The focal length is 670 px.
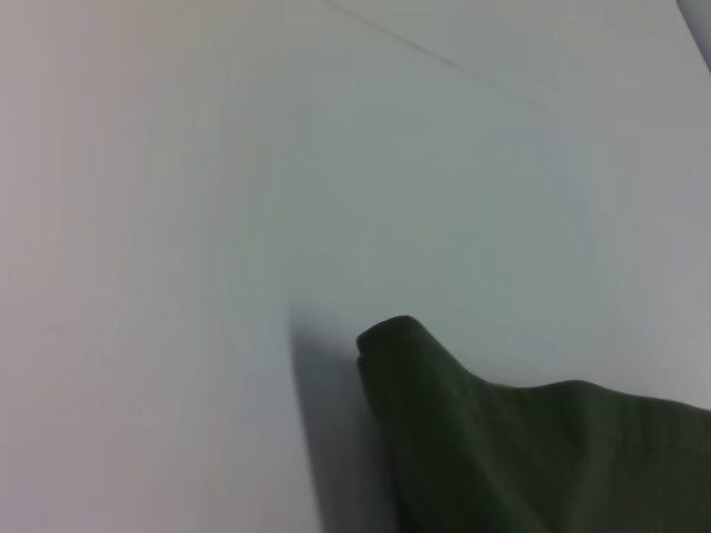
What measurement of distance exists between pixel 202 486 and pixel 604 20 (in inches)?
23.27

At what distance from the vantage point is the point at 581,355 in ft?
1.173

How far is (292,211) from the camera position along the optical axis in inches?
10.52

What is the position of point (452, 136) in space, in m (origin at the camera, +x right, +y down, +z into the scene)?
(0.057, -0.073, 0.368)

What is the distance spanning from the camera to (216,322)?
230 mm

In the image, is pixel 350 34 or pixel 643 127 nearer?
pixel 350 34

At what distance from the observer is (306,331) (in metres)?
0.251

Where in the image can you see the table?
(222, 222)

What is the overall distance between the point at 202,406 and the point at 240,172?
0.092 m

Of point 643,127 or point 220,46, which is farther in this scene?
point 643,127

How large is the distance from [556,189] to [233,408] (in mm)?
272

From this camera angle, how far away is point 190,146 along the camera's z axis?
24.9 cm

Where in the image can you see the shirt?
(533, 455)

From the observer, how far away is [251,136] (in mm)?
272

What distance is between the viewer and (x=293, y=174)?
10.90 inches

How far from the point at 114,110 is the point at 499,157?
227 mm

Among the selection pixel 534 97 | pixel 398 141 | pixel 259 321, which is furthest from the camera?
pixel 534 97

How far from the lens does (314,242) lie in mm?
268

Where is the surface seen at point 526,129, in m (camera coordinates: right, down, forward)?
(0.111, -0.088, 0.424)
